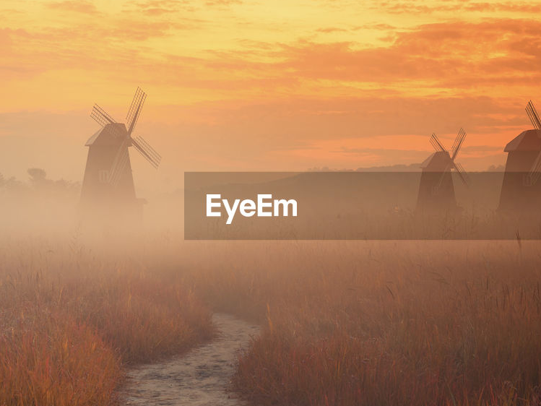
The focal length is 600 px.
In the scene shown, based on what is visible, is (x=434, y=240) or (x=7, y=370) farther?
(x=434, y=240)

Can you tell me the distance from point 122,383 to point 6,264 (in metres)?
7.07

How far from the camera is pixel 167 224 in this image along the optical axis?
2087 inches

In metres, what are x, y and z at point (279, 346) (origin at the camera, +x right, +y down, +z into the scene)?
(0.11, 1.76, 7.37)

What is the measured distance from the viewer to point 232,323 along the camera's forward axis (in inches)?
454

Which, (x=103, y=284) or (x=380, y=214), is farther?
(x=380, y=214)

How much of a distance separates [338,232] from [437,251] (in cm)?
586

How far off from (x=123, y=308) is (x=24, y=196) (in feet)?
186

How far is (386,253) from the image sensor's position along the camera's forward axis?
1296 centimetres

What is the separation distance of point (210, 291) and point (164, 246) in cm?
768

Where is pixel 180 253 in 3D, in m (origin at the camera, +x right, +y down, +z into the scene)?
(-2.69, 1.56, 18.54)

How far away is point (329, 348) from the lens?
22.1 feet

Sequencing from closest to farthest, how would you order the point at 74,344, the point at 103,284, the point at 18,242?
the point at 74,344 < the point at 103,284 < the point at 18,242

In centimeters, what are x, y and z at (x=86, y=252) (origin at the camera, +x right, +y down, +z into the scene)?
(-483, 131, 1633)

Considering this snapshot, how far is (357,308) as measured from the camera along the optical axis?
914cm

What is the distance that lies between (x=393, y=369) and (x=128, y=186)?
26.7 metres

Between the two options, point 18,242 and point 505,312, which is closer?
point 505,312

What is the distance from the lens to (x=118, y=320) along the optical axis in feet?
30.0

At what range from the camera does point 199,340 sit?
32.3ft

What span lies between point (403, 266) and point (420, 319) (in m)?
3.99

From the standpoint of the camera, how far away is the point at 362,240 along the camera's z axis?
15.9 m

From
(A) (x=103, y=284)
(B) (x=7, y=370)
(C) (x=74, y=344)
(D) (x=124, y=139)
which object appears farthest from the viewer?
(D) (x=124, y=139)

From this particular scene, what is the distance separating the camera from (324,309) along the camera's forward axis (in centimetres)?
932
